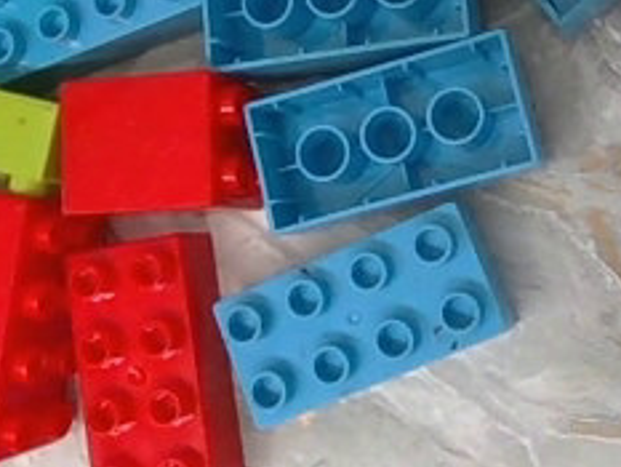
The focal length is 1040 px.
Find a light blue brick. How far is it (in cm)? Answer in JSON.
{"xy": [361, 313], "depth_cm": 23.8}
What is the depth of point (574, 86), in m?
0.251
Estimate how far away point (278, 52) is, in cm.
25.3
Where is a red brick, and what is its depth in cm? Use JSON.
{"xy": [153, 369], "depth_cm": 24.9}
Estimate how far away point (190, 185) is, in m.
0.237
